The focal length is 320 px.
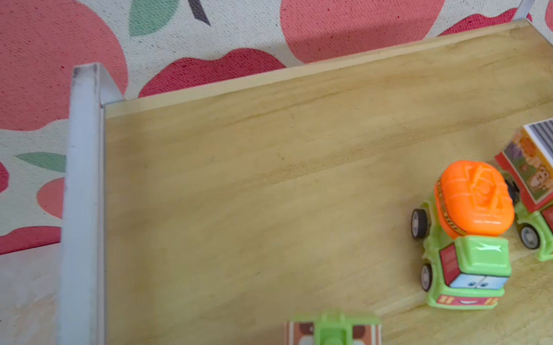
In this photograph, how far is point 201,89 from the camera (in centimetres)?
19.8

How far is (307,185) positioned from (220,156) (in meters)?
0.048

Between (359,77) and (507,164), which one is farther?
(359,77)

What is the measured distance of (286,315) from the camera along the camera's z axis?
12.6 cm

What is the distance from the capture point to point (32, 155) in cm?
41.1

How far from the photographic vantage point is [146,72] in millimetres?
355

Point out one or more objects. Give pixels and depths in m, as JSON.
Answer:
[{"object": "box", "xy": [552, 181], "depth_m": 0.109}, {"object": "orange drum", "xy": [463, 228], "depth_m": 0.104}]

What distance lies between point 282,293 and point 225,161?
0.070 metres

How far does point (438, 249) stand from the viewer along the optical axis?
0.114 m

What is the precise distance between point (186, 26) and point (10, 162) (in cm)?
25.5

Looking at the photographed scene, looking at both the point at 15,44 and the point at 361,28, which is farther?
the point at 361,28

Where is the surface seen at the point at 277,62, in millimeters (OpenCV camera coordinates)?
(5, -115, 367)

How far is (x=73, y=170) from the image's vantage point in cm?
14.2

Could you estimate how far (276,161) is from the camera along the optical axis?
166 millimetres

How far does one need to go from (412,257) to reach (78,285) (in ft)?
0.412

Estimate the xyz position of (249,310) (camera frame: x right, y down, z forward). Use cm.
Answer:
(-1.0, 5.3, 12.9)

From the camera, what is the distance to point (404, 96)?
182mm

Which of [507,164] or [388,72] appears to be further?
[388,72]
